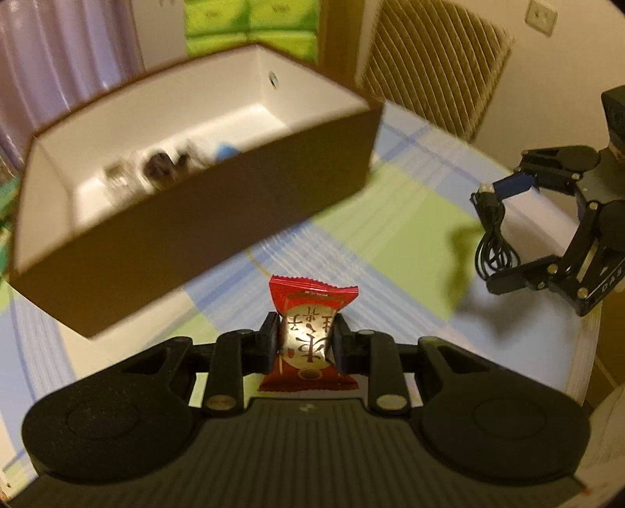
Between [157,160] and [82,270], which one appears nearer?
[82,270]

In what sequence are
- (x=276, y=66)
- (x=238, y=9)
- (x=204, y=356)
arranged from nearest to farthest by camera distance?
(x=204, y=356), (x=276, y=66), (x=238, y=9)

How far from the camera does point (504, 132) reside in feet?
2.257

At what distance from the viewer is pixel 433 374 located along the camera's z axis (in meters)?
0.070

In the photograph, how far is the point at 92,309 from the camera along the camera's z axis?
18.9cm

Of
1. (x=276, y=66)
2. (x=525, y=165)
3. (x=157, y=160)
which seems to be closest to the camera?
(x=525, y=165)

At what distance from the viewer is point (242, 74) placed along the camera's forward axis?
0.366 metres

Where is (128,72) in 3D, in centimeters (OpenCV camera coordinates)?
(-81.3, -80.5, 95.6)

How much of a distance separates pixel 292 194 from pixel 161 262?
0.412 feet

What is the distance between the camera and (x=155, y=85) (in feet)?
0.975

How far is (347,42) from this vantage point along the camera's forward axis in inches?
31.82

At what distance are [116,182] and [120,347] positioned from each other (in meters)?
0.191

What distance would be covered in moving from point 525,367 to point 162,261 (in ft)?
1.139

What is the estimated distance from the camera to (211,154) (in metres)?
0.324

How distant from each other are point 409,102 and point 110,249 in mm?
918

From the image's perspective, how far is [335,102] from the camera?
0.284m

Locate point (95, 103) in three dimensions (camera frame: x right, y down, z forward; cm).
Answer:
(-26.3, -18.1, 25.7)

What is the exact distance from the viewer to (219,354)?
3.35 inches

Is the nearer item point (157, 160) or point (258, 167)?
point (258, 167)

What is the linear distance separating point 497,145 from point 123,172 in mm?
964

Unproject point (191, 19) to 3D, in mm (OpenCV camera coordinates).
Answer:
(-225, -447, 401)

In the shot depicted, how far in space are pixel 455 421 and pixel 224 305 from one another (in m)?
0.224

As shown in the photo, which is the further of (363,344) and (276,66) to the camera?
(276,66)
